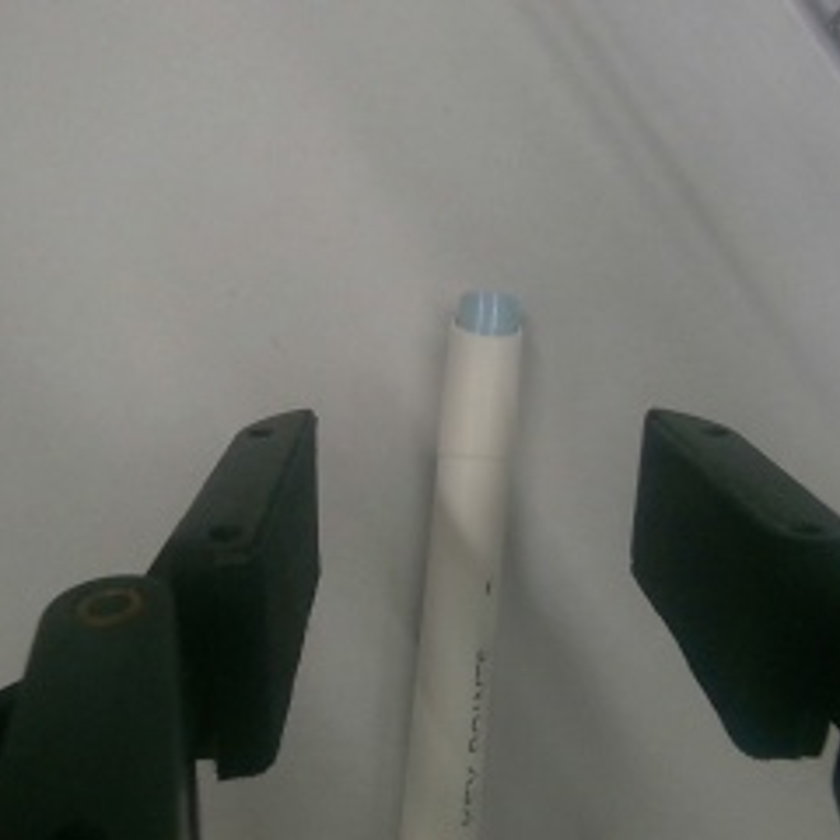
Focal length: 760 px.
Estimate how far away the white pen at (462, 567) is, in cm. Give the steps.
Real span ≈ 1.2 cm
Edge pixels: (427, 564), (497, 571)
Span in pixels = √((497 - 427)² + (571 - 564)²) = 70 px
Depth = focal length · real span / span in pixels = 760 · 1.2 / 70 = 13.0 cm
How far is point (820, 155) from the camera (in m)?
0.14
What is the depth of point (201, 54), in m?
0.15
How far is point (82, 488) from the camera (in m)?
0.14
